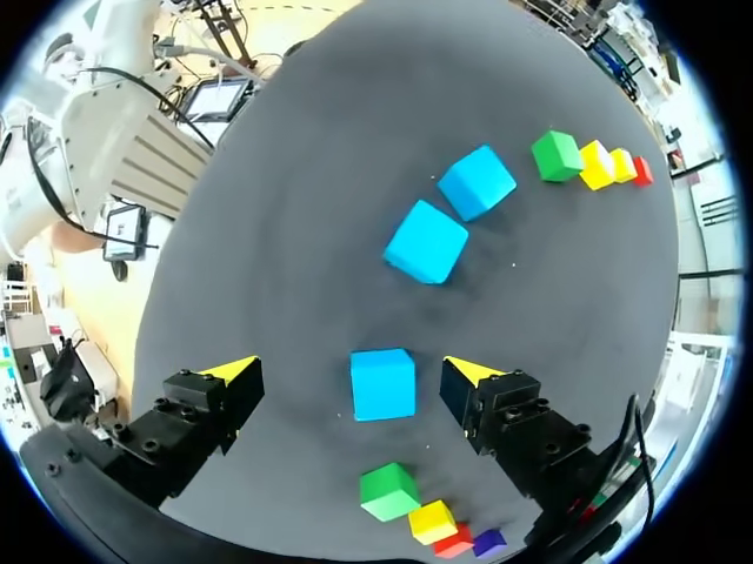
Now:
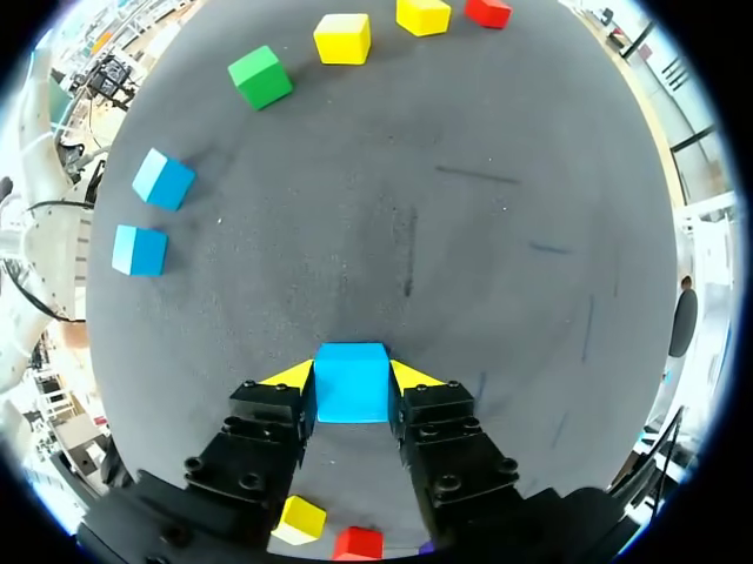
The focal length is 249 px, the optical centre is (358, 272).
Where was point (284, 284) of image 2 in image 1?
[539, 335]
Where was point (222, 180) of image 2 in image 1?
[518, 227]
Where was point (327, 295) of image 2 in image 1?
[554, 349]
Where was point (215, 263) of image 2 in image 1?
[500, 300]
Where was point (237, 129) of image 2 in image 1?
[528, 184]
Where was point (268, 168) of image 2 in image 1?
[550, 243]
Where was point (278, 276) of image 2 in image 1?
[538, 329]
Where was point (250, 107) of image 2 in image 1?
[536, 170]
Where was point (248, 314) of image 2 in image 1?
[511, 351]
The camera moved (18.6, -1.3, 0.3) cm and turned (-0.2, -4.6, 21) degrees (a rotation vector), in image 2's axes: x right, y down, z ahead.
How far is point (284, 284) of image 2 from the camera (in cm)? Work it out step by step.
Match in image 1: (539, 335)
Lens distortion: too large to triangulate
Depth ≈ 12.5 cm
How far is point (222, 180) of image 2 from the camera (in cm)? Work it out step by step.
Match in image 1: (518, 227)
Lens distortion: too large to triangulate
Depth ≈ 13.1 cm
